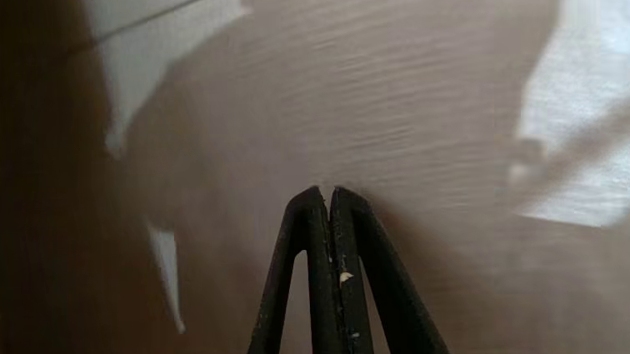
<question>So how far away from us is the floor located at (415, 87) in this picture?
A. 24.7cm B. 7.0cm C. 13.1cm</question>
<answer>C</answer>
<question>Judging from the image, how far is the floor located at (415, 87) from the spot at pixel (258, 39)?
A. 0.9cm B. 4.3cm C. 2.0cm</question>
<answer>B</answer>
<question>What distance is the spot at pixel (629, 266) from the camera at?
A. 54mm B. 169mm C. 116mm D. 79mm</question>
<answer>C</answer>
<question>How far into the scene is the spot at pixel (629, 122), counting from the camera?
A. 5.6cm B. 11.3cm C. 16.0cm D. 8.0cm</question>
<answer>B</answer>
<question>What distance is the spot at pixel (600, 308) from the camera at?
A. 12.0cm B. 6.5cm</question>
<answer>A</answer>
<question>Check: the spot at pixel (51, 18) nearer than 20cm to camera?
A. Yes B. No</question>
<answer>A</answer>
